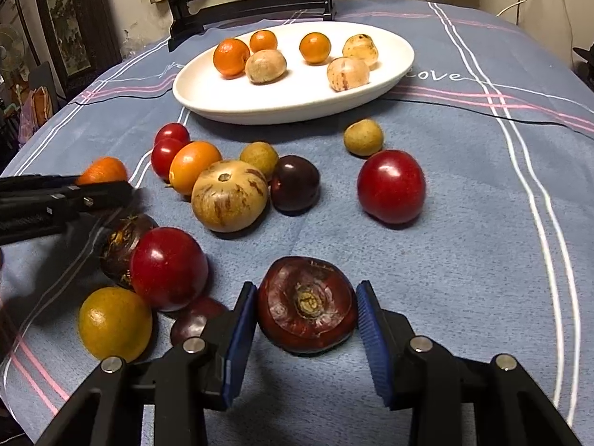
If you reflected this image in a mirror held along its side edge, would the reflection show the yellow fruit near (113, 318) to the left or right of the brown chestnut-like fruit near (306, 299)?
right
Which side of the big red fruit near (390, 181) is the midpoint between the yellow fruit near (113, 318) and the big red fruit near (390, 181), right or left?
left
